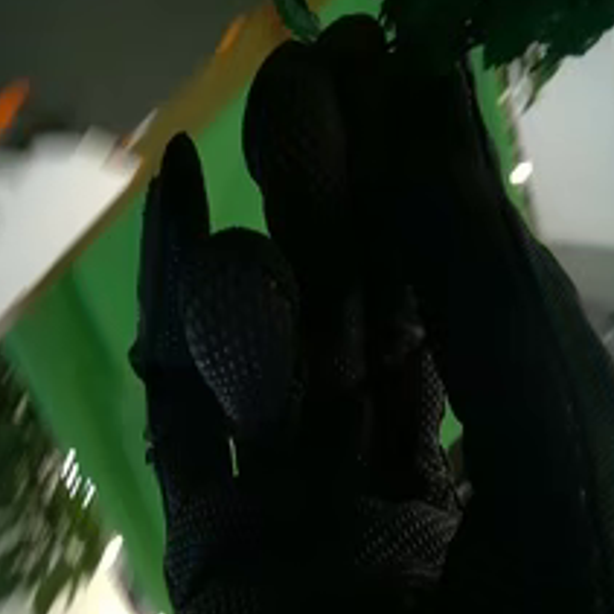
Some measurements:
Please compare the point at column 155, row 146 and the point at column 196, row 68 and say which is nearer to the camera.
A: the point at column 155, row 146
B: the point at column 196, row 68
Answer:
B
Which has the larger distance to the camera, the point at column 167, row 106 or the point at column 208, row 24?
A: the point at column 167, row 106
B: the point at column 208, row 24
Answer:
A
Can you tell how far the point at column 16, row 85 is from the camera?
A: 30 inches
B: 7 inches
C: 14 inches
Answer:
B
